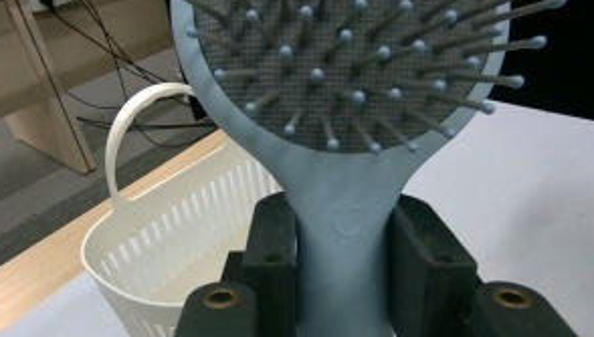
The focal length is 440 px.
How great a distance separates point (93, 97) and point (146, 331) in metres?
2.290

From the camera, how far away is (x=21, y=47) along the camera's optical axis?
1.449m

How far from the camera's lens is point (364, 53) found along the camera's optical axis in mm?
84

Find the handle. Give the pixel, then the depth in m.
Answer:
(348,289), 0.090 m

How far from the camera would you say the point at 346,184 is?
88mm

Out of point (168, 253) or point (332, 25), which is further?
point (168, 253)

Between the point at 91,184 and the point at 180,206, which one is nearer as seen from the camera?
the point at 180,206

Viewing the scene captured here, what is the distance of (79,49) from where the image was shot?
1.600m

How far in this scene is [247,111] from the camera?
0.086 meters

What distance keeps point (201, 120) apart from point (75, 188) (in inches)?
23.95

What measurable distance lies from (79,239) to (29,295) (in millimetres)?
71

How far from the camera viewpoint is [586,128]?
47.9cm

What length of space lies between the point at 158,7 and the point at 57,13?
41.0cm

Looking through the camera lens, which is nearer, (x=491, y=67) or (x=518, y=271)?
(x=491, y=67)

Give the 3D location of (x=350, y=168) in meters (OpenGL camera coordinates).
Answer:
(0.011, 0.000, -0.088)

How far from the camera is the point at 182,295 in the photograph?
30.4 cm

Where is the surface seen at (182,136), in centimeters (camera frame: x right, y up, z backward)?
(-50.7, 14.1, -197.4)

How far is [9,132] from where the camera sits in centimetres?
211.9
